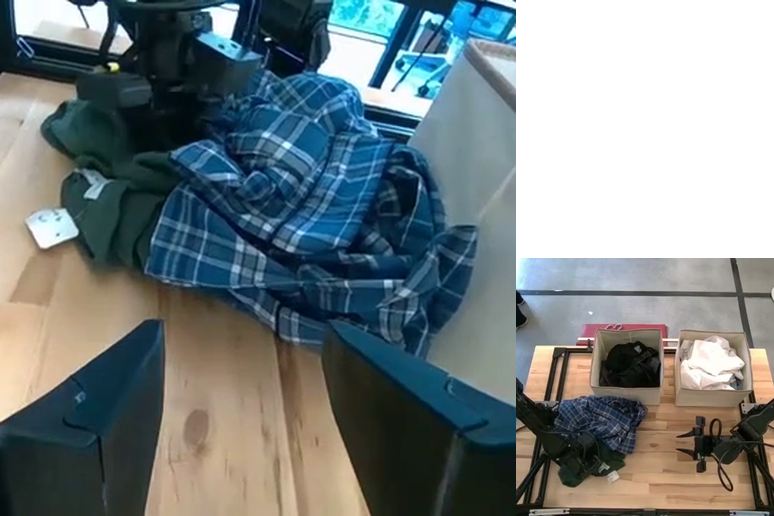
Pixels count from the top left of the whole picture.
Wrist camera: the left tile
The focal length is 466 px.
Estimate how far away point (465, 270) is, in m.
0.328
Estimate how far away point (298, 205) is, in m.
0.361
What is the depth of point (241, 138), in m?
0.367
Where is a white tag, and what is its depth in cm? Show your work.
Location: (50, 225)
Edges: (31, 236), (70, 217)
Apparent size = sqrt((70 - 31)^2 + (236 - 217)^2) = 43 px
Physical size ≈ 3.8 cm
Depth = focal length * physical size / apparent size = 466 * 3.8 / 43 = 41.2 cm
